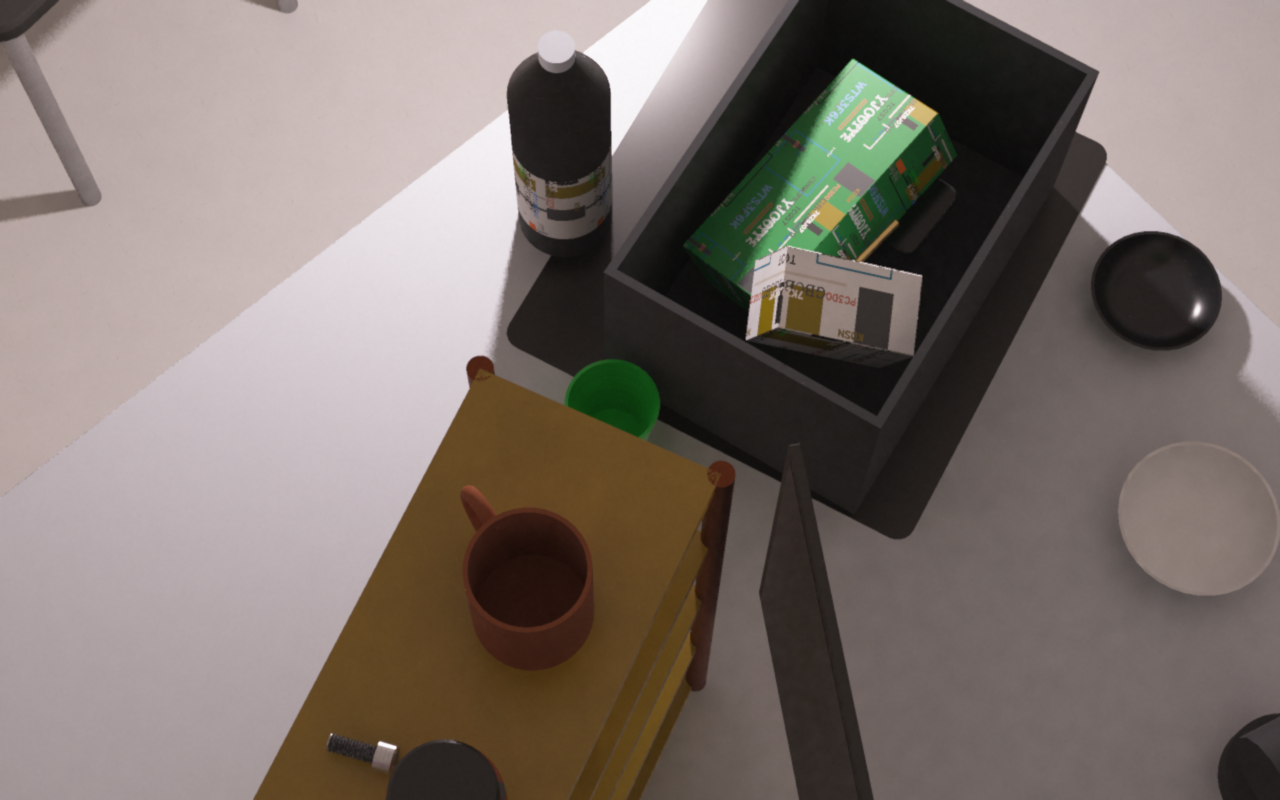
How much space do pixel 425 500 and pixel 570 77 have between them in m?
0.528

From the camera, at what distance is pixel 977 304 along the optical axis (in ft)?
6.674

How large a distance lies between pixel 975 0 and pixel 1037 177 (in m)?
1.250

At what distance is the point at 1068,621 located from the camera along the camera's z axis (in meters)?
1.976

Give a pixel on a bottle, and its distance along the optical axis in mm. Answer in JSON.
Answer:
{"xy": [561, 147], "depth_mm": 1890}

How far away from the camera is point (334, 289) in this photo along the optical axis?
2084 millimetres

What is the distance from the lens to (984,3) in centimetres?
309.7

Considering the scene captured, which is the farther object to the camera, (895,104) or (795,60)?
(795,60)

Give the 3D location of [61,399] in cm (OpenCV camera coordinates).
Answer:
(-73.7, -0.1, 288.0)

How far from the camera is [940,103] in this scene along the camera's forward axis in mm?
2096

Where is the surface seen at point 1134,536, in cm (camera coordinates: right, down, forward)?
(43.5, 12.0, 198.9)

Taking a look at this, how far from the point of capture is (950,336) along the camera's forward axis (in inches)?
76.75

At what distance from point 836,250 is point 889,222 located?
0.065 m

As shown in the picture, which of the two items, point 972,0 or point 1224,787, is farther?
point 972,0

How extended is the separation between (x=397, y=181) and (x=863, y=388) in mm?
1116

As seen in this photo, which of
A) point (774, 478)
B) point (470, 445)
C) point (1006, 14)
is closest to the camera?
point (470, 445)

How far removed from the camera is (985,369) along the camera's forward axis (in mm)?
2059

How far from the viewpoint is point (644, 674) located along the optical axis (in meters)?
1.532
